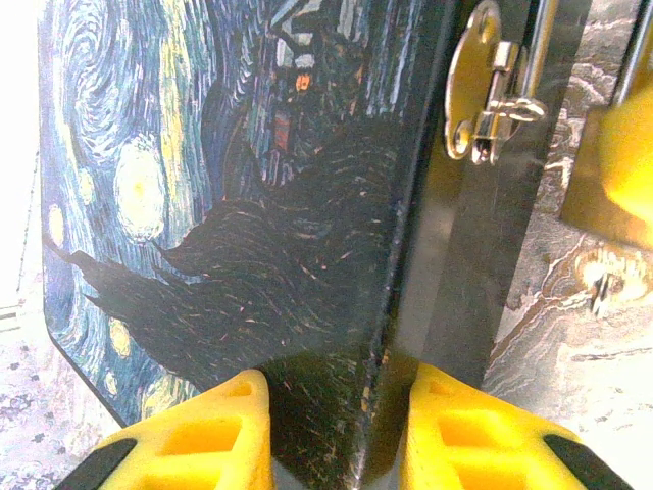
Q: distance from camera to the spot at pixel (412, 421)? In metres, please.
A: 0.067 m.
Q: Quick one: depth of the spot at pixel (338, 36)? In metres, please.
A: 0.066 m.
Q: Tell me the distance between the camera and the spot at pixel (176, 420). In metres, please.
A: 0.069 m.
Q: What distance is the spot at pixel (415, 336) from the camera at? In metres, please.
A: 0.073 m.
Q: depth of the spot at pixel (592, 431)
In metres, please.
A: 0.123 m.
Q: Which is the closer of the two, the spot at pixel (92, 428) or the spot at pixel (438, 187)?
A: The spot at pixel (438, 187).
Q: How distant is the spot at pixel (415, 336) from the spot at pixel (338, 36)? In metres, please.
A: 0.054 m.
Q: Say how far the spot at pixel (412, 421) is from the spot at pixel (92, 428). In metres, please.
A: 0.456 m.
